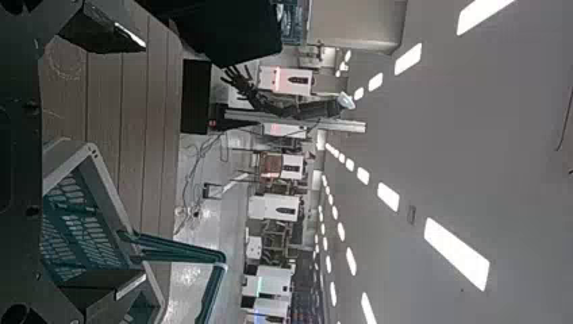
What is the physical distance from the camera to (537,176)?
2.010 metres

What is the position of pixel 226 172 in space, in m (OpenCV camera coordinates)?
(-0.855, 0.093, 4.055)

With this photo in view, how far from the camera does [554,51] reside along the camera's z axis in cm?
198.7

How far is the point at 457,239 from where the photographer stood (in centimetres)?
276.1

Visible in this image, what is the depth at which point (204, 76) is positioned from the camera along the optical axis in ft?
7.192

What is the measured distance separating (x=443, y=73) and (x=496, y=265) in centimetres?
214.2

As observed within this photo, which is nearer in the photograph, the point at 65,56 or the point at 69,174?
the point at 69,174

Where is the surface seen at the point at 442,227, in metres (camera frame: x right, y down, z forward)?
(1.590, 0.643, 3.010)

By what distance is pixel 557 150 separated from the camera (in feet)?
6.173

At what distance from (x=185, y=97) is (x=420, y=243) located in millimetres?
2994

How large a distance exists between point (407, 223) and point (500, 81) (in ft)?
6.576

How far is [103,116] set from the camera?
50.1cm

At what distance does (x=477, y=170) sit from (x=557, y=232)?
0.877m

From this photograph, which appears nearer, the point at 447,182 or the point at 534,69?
the point at 534,69

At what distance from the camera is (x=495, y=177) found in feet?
7.853

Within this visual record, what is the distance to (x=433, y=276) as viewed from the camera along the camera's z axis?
3.096 m

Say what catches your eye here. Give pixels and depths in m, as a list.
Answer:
- crate (75,223): 0.328 m

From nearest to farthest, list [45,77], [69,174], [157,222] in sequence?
1. [69,174]
2. [45,77]
3. [157,222]
